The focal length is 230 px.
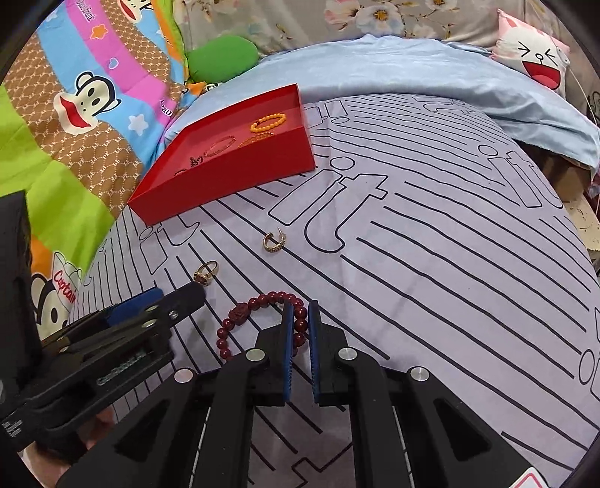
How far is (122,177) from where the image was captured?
361 mm

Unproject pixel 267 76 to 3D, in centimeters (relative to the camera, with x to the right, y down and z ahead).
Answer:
(-9.9, -51.2, 53.0)

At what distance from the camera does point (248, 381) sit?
0.066 meters

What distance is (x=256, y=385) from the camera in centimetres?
6.6

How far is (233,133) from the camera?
1.236 feet

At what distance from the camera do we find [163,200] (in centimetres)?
23.9

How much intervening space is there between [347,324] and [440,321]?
0.056 m

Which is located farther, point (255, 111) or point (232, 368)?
point (255, 111)

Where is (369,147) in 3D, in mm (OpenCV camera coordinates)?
(75, -115, 229)

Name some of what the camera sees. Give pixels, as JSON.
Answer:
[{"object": "glossy dark-red bracelet", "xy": [262, 318]}]

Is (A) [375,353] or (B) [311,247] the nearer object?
(A) [375,353]

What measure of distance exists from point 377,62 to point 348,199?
1.611 ft

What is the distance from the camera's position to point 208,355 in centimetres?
14.4

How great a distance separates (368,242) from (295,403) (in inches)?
4.57

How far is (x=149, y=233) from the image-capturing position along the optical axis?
10.37 inches

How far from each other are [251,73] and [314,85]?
57.5 centimetres

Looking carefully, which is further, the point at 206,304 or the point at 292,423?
the point at 206,304

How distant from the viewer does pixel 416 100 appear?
29.0cm
